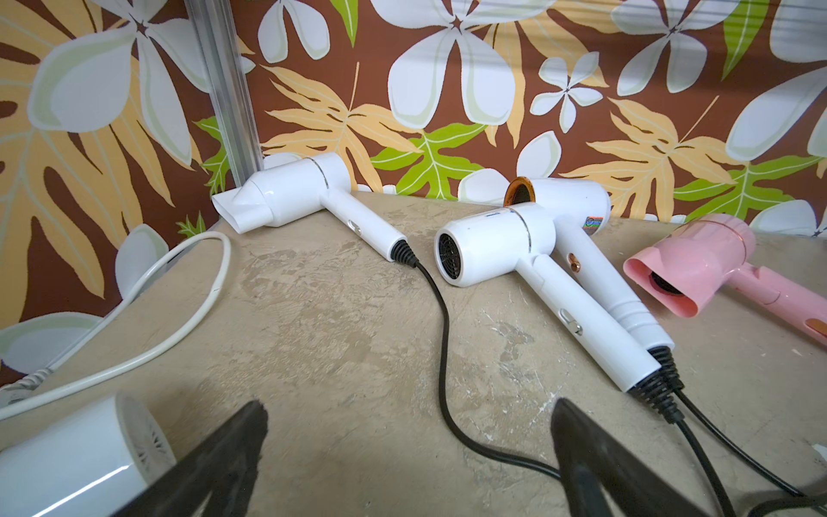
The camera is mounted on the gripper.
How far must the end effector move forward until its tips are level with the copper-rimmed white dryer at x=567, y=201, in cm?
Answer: 27.2 cm
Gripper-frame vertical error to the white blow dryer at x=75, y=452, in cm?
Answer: down by 3.4 cm
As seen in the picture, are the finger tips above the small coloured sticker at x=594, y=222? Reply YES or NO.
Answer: NO
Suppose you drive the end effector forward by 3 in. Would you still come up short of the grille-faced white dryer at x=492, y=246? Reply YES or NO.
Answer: YES
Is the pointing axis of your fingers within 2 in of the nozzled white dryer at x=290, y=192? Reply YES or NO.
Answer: NO
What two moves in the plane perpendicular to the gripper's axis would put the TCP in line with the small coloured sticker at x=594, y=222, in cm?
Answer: right by 22.9 cm, then down by 4.1 cm
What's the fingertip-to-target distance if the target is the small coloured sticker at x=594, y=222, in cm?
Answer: 36.0 cm
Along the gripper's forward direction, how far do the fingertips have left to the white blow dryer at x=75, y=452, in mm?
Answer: 10 mm
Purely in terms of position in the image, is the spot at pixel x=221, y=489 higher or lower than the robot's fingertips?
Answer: lower
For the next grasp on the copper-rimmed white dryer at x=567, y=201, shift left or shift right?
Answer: right
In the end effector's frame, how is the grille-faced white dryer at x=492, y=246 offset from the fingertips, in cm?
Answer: right by 7.9 cm, then down by 3.2 cm, then forward by 19.0 cm
